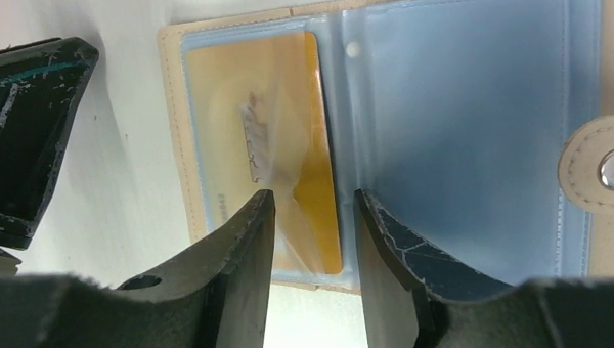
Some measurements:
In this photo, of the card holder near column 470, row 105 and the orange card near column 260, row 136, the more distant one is the orange card.
